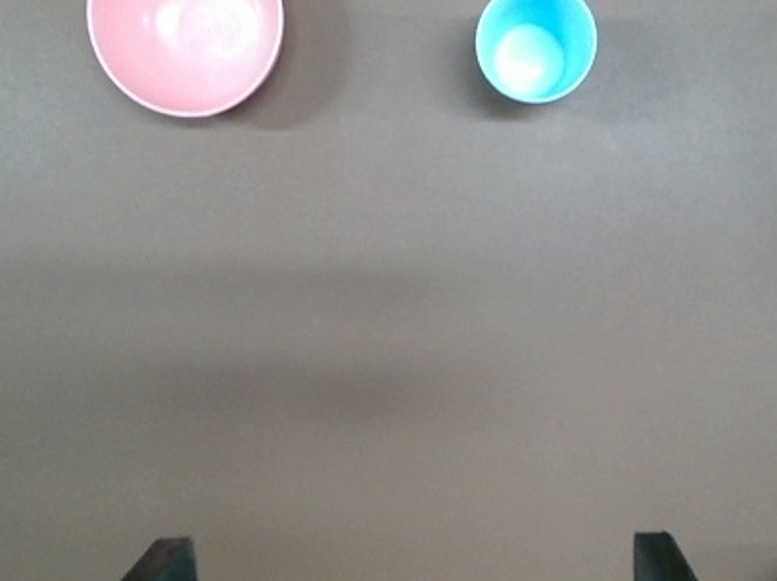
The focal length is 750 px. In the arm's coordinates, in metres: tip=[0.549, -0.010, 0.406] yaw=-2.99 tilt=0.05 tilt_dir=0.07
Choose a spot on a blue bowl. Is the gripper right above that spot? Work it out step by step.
Blue bowl: pixel (536, 35)
Where the gripper would land: (473, 291)
Gap right in the picture ≈ 0.047 m
Gap up in the picture ≈ 0.190 m
Picture right, in the arm's axes = (cos(yaw), sin(yaw)) = (cos(-2.99), sin(-2.99)) = (-0.989, -0.151)
Picture up, in the arm's axes = (-sin(yaw), cos(yaw)) = (0.151, -0.989)
Move = gap right · picture right + gap up · picture up = 0.047 · (-0.989, -0.151) + 0.190 · (0.151, -0.989) = (-0.018, -0.195) m
Goal = tip + move = (0.549, -0.010) + (-0.018, -0.195) = (0.531, -0.205) m
Length of the move = √((-0.018)² + (-0.195)²) = 0.196 m
Lined up (within 0.02 m)? 0.196 ≥ 0.02, so no
